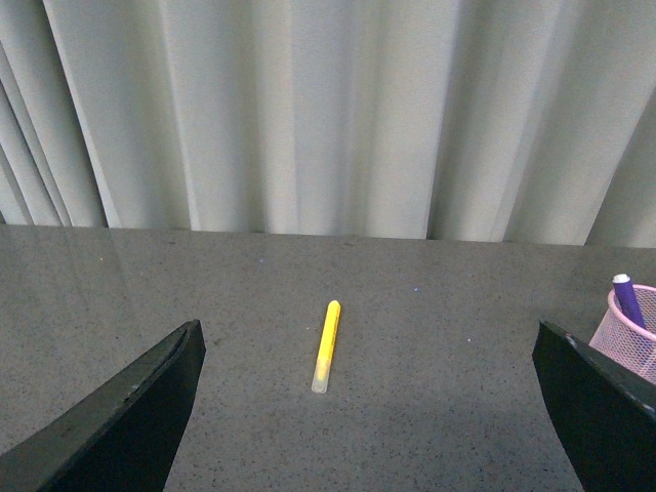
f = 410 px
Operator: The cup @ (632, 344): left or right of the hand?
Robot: right
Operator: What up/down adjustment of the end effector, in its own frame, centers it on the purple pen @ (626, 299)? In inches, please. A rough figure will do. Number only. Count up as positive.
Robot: -7
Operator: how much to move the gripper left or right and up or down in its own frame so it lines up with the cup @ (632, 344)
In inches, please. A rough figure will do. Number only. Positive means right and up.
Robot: 11, -8
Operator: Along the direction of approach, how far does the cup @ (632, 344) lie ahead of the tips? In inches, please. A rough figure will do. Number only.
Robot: 8
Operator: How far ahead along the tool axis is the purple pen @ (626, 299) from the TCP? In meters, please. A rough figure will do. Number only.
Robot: 0.24
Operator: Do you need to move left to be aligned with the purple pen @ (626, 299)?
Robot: no
